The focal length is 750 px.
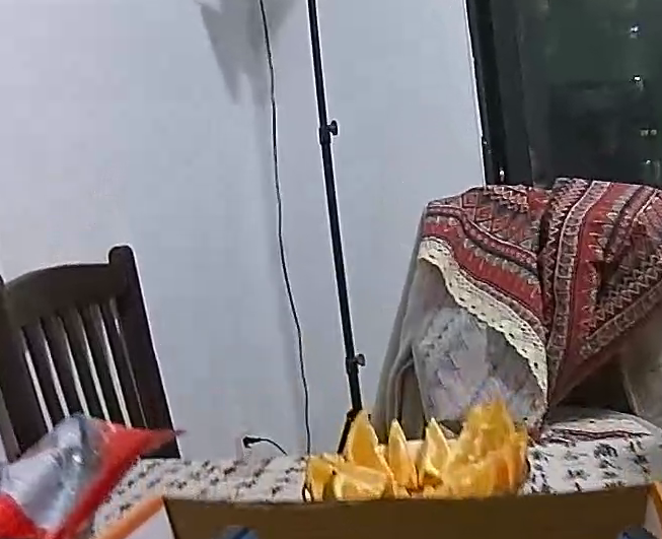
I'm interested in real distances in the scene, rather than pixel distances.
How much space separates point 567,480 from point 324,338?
4.376 feet

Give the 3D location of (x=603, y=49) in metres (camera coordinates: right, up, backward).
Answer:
(0.733, 0.629, -1.942)

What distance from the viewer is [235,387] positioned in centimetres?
176.7

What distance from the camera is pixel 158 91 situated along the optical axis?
5.086 ft

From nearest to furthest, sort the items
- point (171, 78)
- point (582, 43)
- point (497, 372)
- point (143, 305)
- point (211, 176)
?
point (497, 372), point (143, 305), point (171, 78), point (211, 176), point (582, 43)

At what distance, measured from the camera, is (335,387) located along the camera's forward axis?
1.927m

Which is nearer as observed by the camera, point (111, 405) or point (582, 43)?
point (111, 405)

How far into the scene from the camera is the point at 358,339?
1.890 meters

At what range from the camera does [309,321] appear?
191.6 centimetres

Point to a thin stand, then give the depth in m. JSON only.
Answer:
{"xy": [326, 138], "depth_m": 1.806}

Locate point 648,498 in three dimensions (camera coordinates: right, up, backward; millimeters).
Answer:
(183, -131, -395)

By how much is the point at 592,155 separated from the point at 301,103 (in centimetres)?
81.0

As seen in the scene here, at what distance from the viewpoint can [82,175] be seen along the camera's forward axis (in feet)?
4.154

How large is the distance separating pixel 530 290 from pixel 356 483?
2.303 feet

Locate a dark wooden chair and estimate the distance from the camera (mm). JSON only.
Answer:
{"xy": [67, 342], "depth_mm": 1126}

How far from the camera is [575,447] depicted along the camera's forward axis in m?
0.660

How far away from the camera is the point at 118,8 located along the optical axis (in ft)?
4.605

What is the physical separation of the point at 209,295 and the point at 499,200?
0.719 m

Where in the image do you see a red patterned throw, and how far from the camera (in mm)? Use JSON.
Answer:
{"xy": [569, 271], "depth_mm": 1110}

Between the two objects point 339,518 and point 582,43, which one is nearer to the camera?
point 339,518
